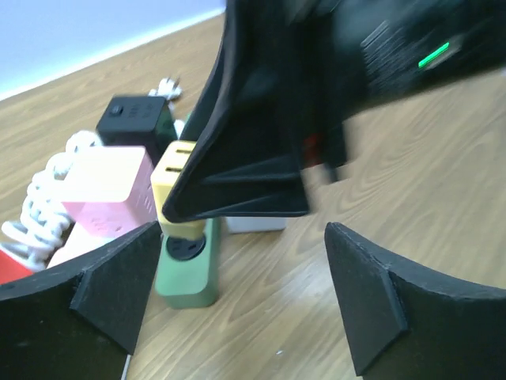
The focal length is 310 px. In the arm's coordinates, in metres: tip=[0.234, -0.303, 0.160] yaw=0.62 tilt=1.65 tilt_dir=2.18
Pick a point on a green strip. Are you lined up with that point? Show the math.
Green strip: at (432, 55)
Where the gripper would land, going straight down: (253, 334)
Error right in the picture: about 0.079 m
Error up in the picture: about 0.033 m
Picture right, in the arm's axes = (cos(yaw), sin(yaw)) = (cos(0.62), sin(0.62)) = (0.814, 0.581)
Picture up, in the arm's axes = (-sin(yaw), cos(yaw)) = (-0.581, 0.814)
Move = error right * picture right + error up * picture up = 0.079 * (0.814, 0.581) + 0.033 * (-0.581, 0.814) = (0.045, 0.073) m
New position = tip + move = (0.234, -0.303) + (0.045, 0.073) = (0.279, -0.230) m
Length of the move = sqrt(0.045^2 + 0.073^2) = 0.086 m
Lined up (within 0.02 m)? 0.086 >= 0.02, so no
